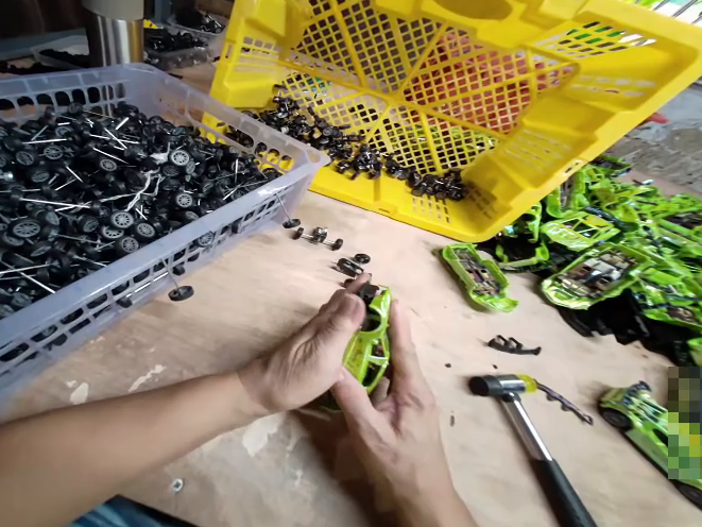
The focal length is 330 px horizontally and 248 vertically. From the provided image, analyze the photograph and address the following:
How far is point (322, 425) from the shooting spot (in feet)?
0.997

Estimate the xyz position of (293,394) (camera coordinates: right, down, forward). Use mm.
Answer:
(-37, 104, 216)

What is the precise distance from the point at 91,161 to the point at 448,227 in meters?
0.486

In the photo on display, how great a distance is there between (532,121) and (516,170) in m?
0.112

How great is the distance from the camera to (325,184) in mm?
492

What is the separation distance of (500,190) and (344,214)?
0.763 ft

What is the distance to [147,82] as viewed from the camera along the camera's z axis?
324 millimetres

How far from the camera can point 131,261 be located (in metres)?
0.177

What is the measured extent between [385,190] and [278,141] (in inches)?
9.57

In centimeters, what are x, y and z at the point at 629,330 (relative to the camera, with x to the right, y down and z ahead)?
(32.1, 9.9, 49.8)

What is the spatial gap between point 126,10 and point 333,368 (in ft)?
1.745

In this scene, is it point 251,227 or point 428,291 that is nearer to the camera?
point 251,227

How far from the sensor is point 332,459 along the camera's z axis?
29.6cm

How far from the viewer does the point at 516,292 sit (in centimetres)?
53.9

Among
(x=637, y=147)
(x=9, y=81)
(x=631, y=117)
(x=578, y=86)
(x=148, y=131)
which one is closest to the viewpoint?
(x=9, y=81)

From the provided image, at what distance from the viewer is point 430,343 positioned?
404 millimetres

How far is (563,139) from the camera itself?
467mm

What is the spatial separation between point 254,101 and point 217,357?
20.38 inches

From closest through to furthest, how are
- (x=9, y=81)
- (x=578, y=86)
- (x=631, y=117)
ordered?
(x=9, y=81) → (x=631, y=117) → (x=578, y=86)

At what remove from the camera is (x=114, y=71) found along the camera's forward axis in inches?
11.36

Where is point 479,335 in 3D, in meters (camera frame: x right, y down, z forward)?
(0.141, 0.105, 0.446)

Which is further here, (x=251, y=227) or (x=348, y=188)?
(x=348, y=188)

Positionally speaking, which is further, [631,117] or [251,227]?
[631,117]
